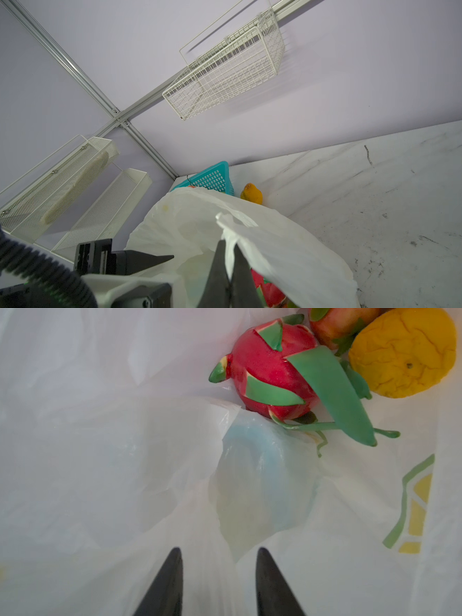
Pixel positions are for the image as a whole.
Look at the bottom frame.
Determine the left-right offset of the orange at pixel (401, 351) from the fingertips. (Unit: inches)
4.9 inches right, approximately.
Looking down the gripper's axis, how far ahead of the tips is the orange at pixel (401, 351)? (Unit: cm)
Approx. 10.3 centimeters.
